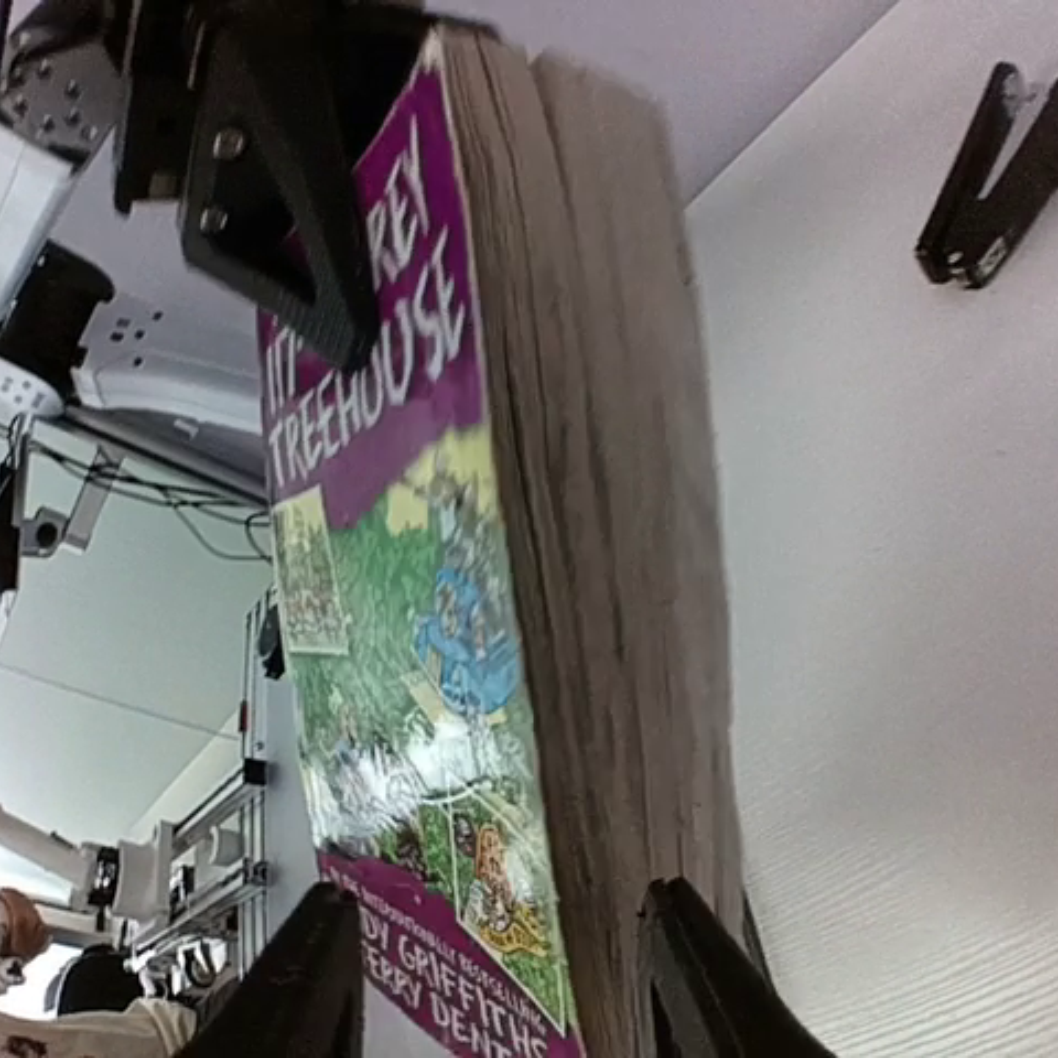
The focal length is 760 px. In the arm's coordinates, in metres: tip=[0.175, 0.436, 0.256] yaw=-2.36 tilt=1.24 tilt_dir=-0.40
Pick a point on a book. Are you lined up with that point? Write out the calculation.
Book: pixel (404, 552)
Where the gripper would land, going straight down: (558, 913)
Error right in the image ≈ -0.004 m
Error up in the image ≈ 0.051 m
Image right, in the arm's axes = (cos(yaw), sin(yaw)) = (cos(-2.36), sin(-2.36)) = (-0.710, -0.704)
Image up, in the arm's axes = (-sin(yaw), cos(yaw)) = (0.704, -0.710)
Move = error right * image right + error up * image up = -0.004 * (-0.710, -0.704) + 0.051 * (0.704, -0.710) = (0.039, -0.033) m
Target = tip + move = (0.175, 0.436) + (0.039, -0.033) = (0.214, 0.403) m
Length of the move = sqrt(0.039^2 + (-0.033)^2) = 0.051 m
Lined up (within 0.02 m)? 0.051 >= 0.02, so no
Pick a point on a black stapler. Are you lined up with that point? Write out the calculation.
Black stapler: pixel (1006, 146)
Where the gripper would land, going straight down: (558, 913)
Error right in the image ≈ 0.154 m
Error up in the image ≈ 0.339 m
Image right, in the arm's axes = (cos(yaw), sin(yaw)) = (cos(-2.36), sin(-2.36)) = (-0.710, -0.704)
Image up, in the arm's axes = (-sin(yaw), cos(yaw)) = (0.704, -0.710)
Move = error right * image right + error up * image up = 0.154 * (-0.710, -0.704) + 0.339 * (0.704, -0.710) = (0.129, -0.349) m
Target = tip + move = (0.175, 0.436) + (0.129, -0.349) = (0.304, 0.087) m
Length of the move = sqrt(0.129^2 + (-0.349)^2) = 0.372 m
Lined up (within 0.02 m)? 0.372 >= 0.02, so no
